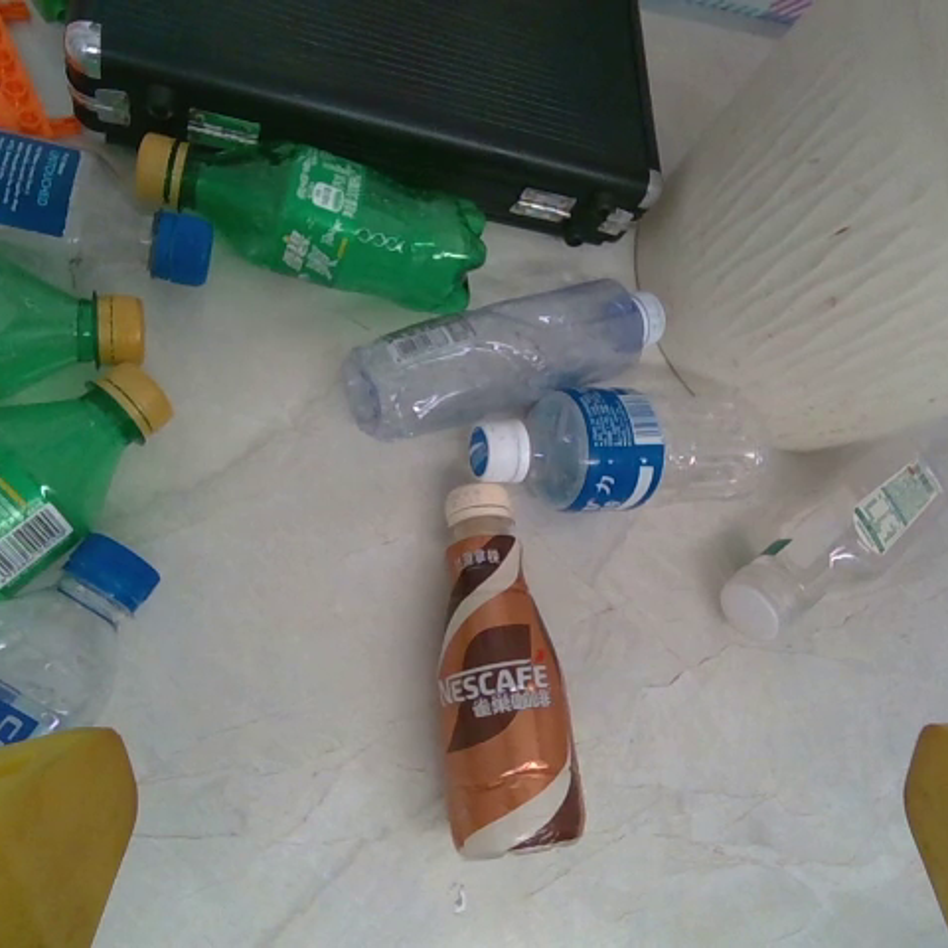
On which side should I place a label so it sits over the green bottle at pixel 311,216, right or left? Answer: Left.
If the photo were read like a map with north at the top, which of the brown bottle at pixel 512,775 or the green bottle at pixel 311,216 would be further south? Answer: The brown bottle.
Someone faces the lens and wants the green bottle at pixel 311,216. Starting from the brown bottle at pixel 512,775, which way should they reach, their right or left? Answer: Right.
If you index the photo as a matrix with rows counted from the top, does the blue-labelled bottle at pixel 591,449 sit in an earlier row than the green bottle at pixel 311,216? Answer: No.
